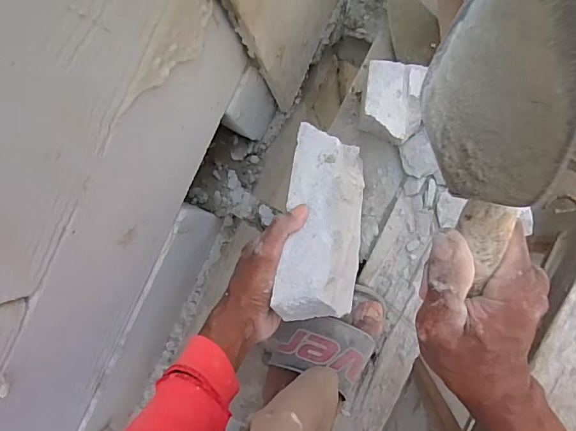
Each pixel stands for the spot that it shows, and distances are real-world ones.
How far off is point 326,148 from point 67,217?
0.276m

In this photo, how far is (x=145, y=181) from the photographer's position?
1.381 ft

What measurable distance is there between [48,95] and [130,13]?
82mm

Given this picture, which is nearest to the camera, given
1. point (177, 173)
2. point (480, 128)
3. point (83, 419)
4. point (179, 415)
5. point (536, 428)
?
point (480, 128)

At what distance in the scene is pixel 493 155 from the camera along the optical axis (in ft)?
0.659

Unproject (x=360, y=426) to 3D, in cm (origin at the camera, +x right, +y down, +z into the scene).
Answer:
(9.2, 27.0, 57.8)

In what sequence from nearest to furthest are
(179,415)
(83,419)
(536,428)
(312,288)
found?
(536,428)
(179,415)
(312,288)
(83,419)

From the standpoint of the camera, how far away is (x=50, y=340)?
0.397m

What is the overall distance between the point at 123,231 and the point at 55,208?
0.358ft

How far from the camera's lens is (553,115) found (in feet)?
0.562

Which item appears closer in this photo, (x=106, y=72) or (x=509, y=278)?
(x=509, y=278)

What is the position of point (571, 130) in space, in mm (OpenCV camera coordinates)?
(104, -31, 167)

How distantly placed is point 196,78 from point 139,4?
117 millimetres

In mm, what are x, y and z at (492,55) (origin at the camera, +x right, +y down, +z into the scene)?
(86, -68, 192)

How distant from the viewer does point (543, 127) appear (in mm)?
176

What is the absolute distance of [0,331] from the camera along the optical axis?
32.3cm

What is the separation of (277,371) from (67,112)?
40.9cm

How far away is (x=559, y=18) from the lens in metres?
0.163

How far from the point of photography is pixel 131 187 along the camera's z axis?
0.402m

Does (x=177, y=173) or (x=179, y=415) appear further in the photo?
(x=177, y=173)

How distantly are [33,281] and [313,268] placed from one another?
0.239 meters

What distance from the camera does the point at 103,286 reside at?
440 millimetres
